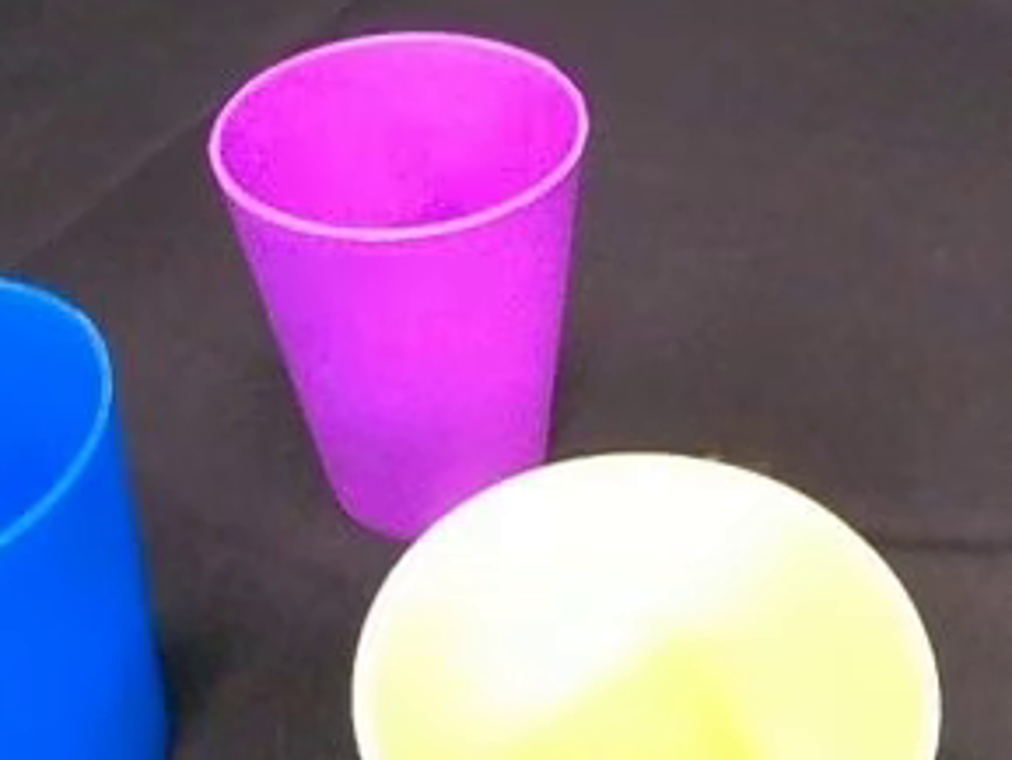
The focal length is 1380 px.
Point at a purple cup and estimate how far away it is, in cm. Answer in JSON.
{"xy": [397, 173], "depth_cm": 27.6}
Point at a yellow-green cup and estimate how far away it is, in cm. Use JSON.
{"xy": [646, 681], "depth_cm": 19.2}
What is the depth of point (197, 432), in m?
0.297
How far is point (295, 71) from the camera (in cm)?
25.1
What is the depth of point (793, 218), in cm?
35.1
